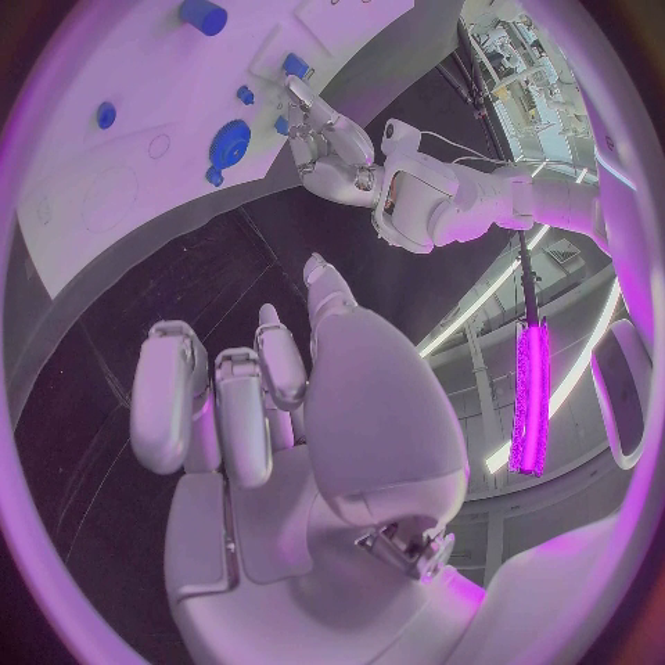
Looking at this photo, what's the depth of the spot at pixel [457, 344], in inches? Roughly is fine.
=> Approx. 99 inches
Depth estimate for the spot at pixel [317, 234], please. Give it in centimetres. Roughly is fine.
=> Approx. 92 centimetres
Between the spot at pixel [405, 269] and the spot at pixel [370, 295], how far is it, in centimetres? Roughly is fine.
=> Approx. 25 centimetres
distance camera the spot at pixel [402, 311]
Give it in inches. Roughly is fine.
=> Approx. 45 inches
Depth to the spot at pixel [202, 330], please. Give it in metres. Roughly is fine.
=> Approx. 0.66 metres
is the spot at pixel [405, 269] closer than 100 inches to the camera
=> Yes
